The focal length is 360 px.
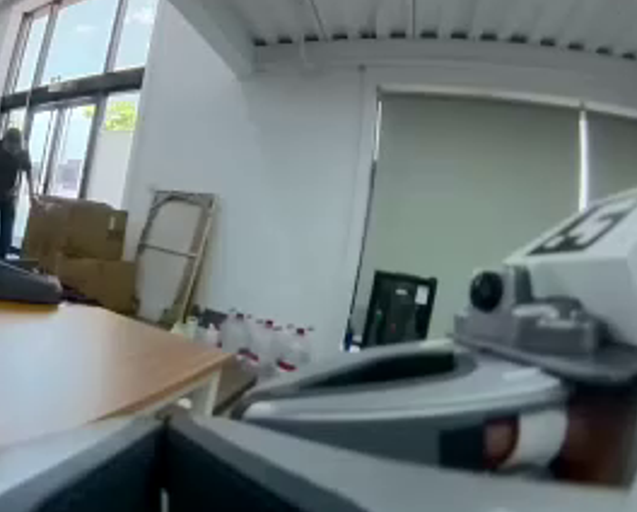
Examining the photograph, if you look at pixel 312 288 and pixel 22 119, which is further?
pixel 22 119

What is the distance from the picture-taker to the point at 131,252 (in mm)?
3262

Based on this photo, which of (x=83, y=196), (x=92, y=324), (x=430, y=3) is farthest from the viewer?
(x=83, y=196)

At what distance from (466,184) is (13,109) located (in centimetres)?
600.4

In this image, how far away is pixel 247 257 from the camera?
3.162 m

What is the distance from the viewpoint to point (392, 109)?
127.40 inches

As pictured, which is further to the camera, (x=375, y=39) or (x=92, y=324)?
(x=375, y=39)

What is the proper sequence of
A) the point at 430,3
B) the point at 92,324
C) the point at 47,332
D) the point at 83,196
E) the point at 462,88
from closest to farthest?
the point at 47,332 → the point at 92,324 → the point at 430,3 → the point at 462,88 → the point at 83,196

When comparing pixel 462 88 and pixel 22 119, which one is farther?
pixel 22 119

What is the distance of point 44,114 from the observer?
12.699 ft

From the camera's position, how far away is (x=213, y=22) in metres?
2.382

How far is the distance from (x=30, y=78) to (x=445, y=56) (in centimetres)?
545.8

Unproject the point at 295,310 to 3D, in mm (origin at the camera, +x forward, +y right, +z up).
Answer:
(3093, -177, -446)

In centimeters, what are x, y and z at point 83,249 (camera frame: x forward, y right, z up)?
(253.9, -187.3, 3.6)

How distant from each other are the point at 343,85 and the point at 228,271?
190.0 cm

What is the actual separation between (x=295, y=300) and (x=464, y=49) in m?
2.492

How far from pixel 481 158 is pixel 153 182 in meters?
2.964

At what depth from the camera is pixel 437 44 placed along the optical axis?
9.782 ft

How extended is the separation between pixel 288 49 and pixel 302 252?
1.815m

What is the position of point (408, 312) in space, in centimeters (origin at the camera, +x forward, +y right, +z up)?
(243.5, 56.7, -34.7)

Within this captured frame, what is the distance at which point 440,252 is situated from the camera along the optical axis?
3166 millimetres

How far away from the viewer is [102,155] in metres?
3.725

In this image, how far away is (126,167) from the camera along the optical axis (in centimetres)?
365.9
